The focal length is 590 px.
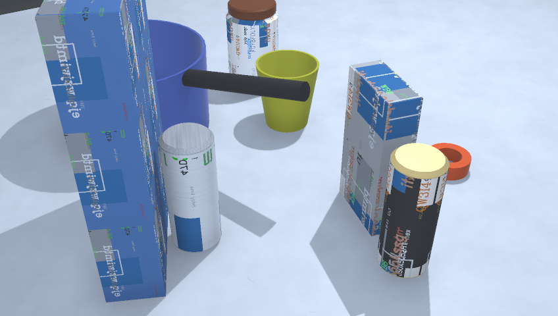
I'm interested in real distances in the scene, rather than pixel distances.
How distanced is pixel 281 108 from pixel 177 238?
252mm

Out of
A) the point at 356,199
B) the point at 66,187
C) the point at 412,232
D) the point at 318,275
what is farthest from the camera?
the point at 66,187

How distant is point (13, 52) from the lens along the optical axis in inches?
40.02

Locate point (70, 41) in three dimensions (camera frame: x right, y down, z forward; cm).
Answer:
(-14.6, -8.2, 41.4)

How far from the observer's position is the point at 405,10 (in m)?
1.17

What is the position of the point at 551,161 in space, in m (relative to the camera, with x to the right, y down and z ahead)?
(0.350, 0.005, 0.761)

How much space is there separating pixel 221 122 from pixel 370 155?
0.29 metres

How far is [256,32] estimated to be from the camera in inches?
32.87

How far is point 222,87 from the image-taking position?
68.5cm

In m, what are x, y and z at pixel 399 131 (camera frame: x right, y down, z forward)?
(0.116, -0.026, 0.572)

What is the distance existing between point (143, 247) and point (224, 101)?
38.8 cm

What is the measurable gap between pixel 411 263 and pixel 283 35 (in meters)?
0.60

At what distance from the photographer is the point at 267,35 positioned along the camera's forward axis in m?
0.84

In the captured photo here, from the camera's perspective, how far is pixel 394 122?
563 mm

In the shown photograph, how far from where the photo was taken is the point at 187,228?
1.970 ft

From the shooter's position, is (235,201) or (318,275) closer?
(318,275)

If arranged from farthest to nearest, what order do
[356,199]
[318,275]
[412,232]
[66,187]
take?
[66,187], [356,199], [318,275], [412,232]

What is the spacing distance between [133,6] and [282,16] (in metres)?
0.69

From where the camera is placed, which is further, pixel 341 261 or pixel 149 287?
pixel 341 261

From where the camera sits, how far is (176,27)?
832 mm

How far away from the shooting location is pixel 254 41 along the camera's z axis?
2.763 ft

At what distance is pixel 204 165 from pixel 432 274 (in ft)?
0.84

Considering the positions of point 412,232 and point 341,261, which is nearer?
point 412,232
